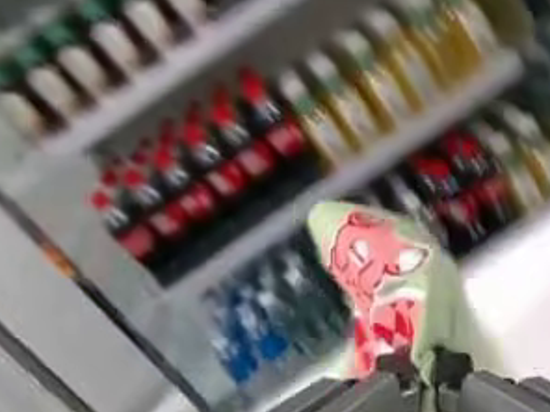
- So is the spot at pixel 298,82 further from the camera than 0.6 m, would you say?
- yes
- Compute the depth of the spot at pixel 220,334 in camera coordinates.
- The spot at pixel 220,334 lies at roughly 1.38 m from the camera.
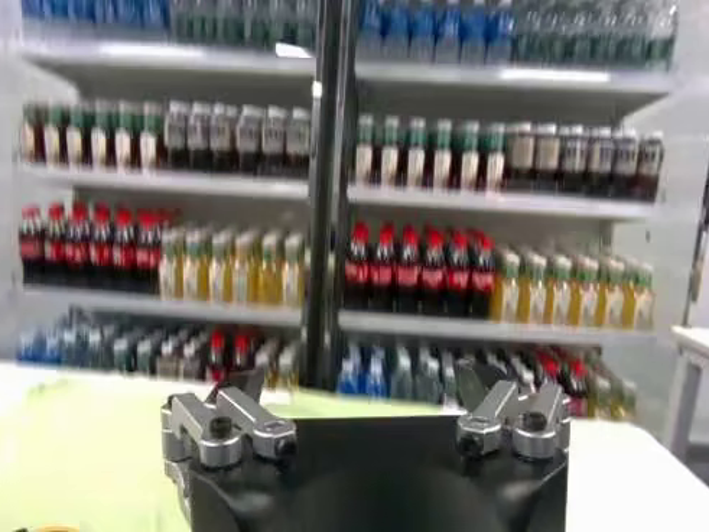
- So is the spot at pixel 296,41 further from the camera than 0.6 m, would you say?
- yes
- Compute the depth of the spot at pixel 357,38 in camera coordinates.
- The spot at pixel 357,38 lies at roughly 1.24 m from the camera.
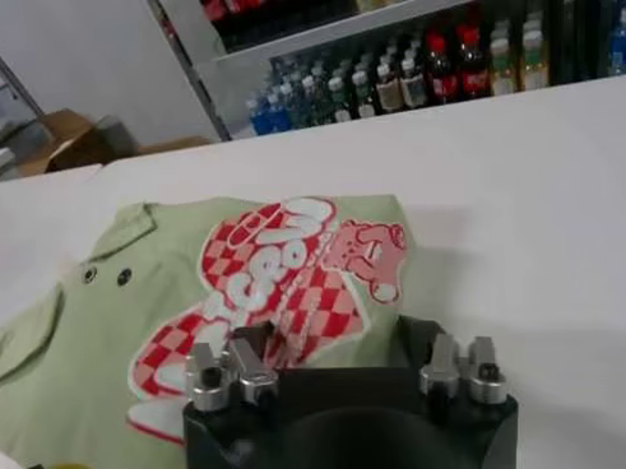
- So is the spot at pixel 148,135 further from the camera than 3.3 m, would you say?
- no
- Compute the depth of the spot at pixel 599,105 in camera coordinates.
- The spot at pixel 599,105 lies at roughly 0.30 m from the camera.
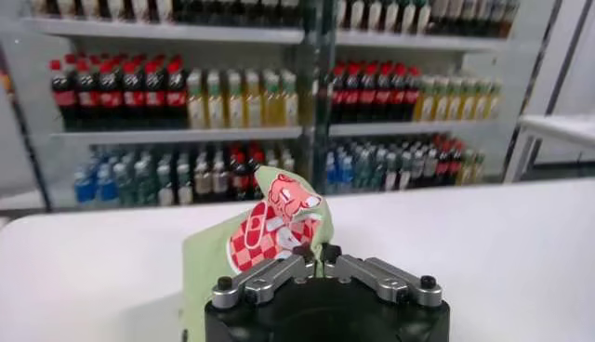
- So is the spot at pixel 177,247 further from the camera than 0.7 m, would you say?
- no
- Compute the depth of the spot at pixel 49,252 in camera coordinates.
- The spot at pixel 49,252 lies at roughly 0.41 m from the camera.
